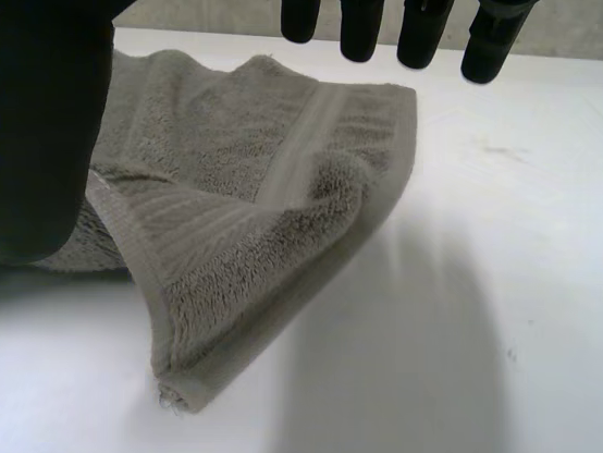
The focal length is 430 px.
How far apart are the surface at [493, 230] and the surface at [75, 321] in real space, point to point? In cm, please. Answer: 24.4 cm
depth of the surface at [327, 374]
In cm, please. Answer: 19.6 cm
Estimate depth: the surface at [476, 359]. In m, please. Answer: 0.206 m
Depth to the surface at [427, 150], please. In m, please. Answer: 0.337 m
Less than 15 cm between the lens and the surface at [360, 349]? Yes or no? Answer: No
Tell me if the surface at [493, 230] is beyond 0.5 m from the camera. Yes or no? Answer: No
